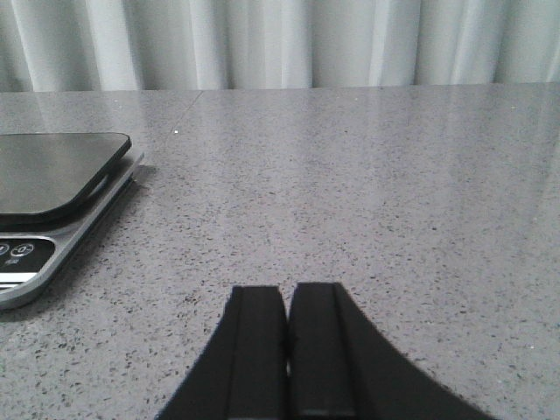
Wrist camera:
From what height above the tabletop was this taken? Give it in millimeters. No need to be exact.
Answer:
161 millimetres
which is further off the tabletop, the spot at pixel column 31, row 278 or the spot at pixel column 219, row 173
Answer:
The spot at pixel column 31, row 278
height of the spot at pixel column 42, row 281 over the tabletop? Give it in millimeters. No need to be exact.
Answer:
19 millimetres
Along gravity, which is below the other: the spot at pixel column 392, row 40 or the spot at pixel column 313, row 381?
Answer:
The spot at pixel column 392, row 40
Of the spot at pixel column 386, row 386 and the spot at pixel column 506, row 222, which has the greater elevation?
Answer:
The spot at pixel column 386, row 386
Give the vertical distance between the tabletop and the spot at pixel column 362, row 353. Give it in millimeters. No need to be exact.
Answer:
102 millimetres
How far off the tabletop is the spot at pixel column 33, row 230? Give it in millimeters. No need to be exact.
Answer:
24 millimetres
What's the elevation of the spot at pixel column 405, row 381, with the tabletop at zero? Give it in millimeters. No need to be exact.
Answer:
104 millimetres
